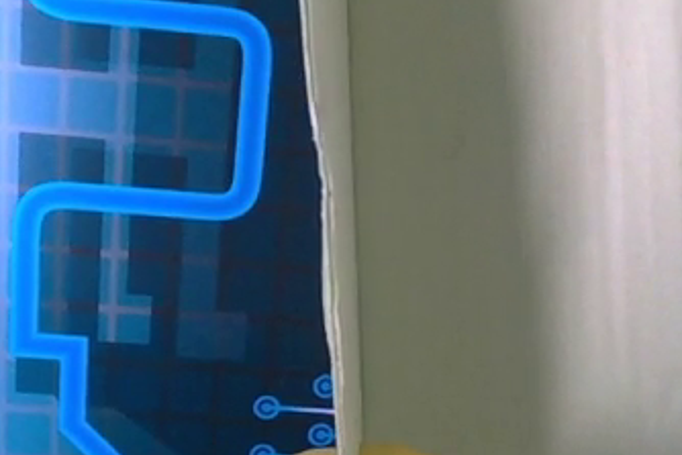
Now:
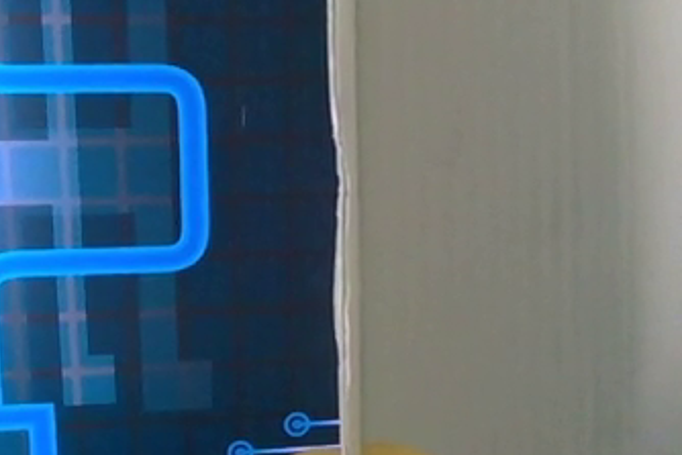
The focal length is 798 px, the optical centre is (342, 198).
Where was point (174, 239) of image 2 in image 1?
[224, 188]
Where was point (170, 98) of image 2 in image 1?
[236, 44]
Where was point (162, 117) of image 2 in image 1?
[226, 62]
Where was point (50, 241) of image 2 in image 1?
[99, 176]
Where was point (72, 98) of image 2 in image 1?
[136, 33]
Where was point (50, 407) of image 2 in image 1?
[83, 340]
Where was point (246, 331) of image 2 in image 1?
[286, 288]
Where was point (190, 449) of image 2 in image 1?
[218, 398]
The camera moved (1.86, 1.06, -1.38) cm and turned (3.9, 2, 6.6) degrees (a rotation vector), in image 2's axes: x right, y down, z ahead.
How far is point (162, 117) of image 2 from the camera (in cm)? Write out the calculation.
Same point in image 1: (226, 62)
Lens distortion: small
Corrected for the turn = (226, 62) rotated by (-3.9, -2, -6.6) degrees = (187, 132)
Disparity in x = 187 - 162 = 25 px
Pixels from centre = 187 - 342 = -155 px
Depth = (focal length * move right - pixels from centre * move ahead) / disparity = (798 * 1.86 - (-155) * (-1.38)) / 25 = (1484.28 - 213.9) / 25 = 1270.38 / 25 = 50.8 cm
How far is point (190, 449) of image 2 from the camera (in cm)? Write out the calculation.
Same point in image 1: (218, 398)
Lens distortion: small
Corrected for the turn = (218, 398) rotated by (-3.9, -2, -6.6) degrees = (214, 473)
Disparity in x = 214 - 190 = 24 px
Pixels from centre = 214 - 342 = -128 px
Depth = (focal length * move right - pixels from centre * move ahead) / disparity = (798 * 1.86 - (-128) * (-1.38)) / 24 = (1484.28 - 176.64) / 24 = 1307.64 / 24 = 54.5 cm
